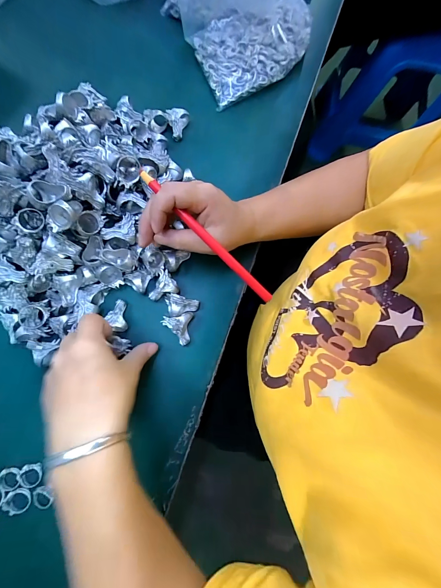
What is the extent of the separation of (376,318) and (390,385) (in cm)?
5.1

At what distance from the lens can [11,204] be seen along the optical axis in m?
0.237

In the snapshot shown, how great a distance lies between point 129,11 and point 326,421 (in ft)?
1.930

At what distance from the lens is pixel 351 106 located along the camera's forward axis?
866 mm

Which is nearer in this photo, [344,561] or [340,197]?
[344,561]

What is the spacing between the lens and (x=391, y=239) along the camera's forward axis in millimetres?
201

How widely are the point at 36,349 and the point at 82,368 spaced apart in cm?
12.2

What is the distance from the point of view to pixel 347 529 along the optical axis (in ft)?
0.442

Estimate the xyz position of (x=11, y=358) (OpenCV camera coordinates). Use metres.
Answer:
(-0.258, 0.078, 0.306)

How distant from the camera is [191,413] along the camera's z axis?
0.984 ft

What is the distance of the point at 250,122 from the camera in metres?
0.367

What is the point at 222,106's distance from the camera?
357 millimetres

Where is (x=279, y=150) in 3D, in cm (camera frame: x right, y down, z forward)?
(8.1, -20.5, 37.0)

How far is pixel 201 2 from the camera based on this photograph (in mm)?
339

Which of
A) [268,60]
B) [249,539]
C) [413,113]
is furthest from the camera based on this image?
[413,113]

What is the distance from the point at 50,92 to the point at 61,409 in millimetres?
461

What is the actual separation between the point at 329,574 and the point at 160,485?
0.666ft

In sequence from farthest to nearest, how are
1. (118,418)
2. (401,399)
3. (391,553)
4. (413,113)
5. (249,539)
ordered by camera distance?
(413,113) → (249,539) → (118,418) → (401,399) → (391,553)

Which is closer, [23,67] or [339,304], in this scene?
[339,304]

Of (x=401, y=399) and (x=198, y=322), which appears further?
(x=198, y=322)

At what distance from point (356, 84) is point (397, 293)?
94.0 cm

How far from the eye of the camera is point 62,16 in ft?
1.191

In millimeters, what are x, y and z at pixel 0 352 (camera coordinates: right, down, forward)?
(-270, 71, 303)
